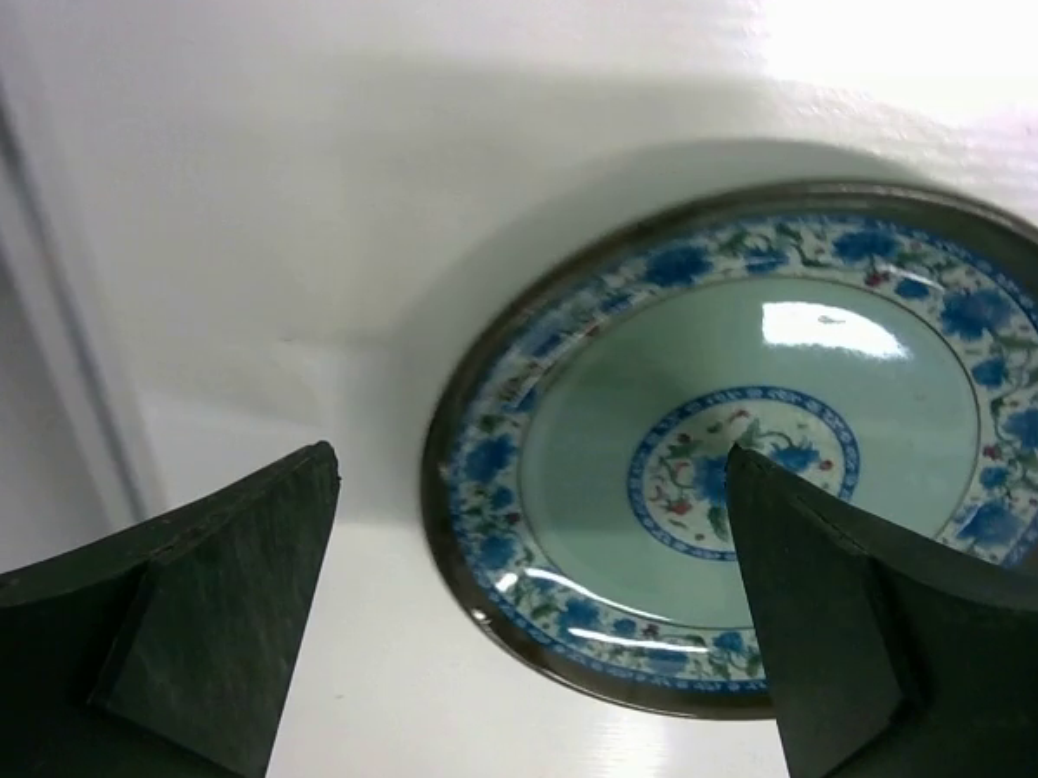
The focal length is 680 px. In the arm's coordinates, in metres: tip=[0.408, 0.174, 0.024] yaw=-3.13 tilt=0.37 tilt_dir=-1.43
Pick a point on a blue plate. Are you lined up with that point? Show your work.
Blue plate: pixel (685, 465)
Where the gripper would land: (532, 447)
Offset right in the picture ~ 0.035 m
Offset up in the picture ~ -0.007 m
Picture right, in the arm's axes = (cos(yaw), sin(yaw)) = (cos(-3.13), sin(-3.13)) = (-1.000, -0.012)
Picture up, in the arm's axes = (-sin(yaw), cos(yaw)) = (0.012, -1.000)
Move = offset right * picture right + offset up * picture up = 0.035 * (-1.000, -0.012) + (-0.007) * (0.012, -1.000) = (-0.035, 0.007) m
New position = tip + move = (0.408, 0.174) + (-0.035, 0.007) = (0.373, 0.181) m
Distance to move = sqrt((-0.035)**2 + 0.007**2) = 0.036 m
Lined up (within 0.02 m)? 0.036 >= 0.02, so no
